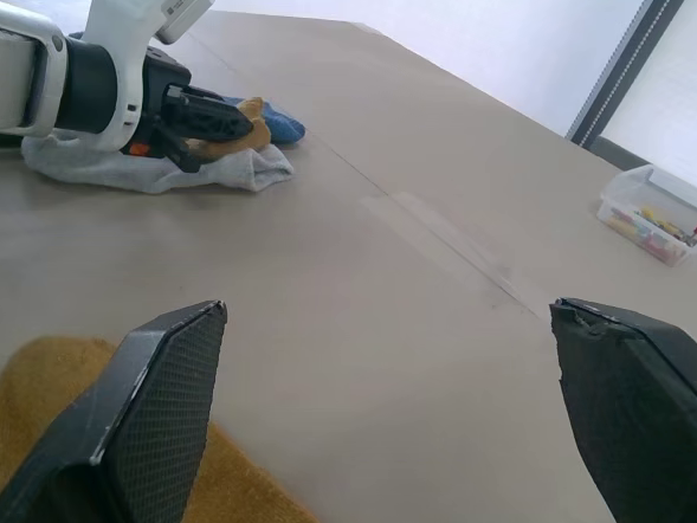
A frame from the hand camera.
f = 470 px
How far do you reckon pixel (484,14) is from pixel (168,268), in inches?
about 33.2 in
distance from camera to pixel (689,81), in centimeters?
about 69.3 cm
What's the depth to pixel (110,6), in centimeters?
about 24.9 cm
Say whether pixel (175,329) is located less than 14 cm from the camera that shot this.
yes
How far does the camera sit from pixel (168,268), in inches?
about 10.4 in
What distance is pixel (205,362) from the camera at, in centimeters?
about 9.0 cm
